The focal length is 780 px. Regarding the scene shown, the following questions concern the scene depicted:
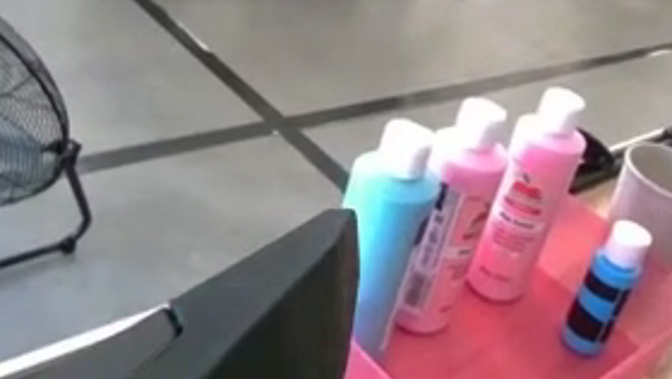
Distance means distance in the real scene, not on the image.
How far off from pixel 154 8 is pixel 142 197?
1189 millimetres

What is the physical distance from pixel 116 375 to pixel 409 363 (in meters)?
0.45

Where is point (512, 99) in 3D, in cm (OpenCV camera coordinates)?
(68.3, -34.8, 294.6)

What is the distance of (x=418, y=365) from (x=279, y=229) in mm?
1520

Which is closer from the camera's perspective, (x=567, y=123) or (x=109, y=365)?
(x=109, y=365)

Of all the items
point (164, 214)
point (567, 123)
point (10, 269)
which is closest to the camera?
point (567, 123)

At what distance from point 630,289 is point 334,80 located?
7.655 feet

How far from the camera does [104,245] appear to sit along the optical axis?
1.84 m

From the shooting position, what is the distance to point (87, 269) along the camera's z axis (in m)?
1.77

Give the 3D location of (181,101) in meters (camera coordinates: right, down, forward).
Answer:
(-0.453, -0.267, 2.442)

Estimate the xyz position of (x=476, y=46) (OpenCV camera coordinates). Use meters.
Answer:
(0.612, -0.624, 3.327)

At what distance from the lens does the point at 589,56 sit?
350.0 cm

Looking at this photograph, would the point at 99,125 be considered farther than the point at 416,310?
Yes

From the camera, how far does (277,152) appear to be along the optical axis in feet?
7.59

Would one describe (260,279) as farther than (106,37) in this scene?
No

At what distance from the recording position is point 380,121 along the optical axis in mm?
2597

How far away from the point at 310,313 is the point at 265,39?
115.58 inches

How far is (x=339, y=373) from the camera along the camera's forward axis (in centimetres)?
10.3

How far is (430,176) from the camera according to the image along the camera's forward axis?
43.1 centimetres

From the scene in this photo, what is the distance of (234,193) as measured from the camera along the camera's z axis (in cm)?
210.0

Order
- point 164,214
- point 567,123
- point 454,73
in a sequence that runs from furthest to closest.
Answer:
point 454,73 > point 164,214 > point 567,123

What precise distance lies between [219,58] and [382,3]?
1049mm

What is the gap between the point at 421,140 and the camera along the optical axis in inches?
16.22
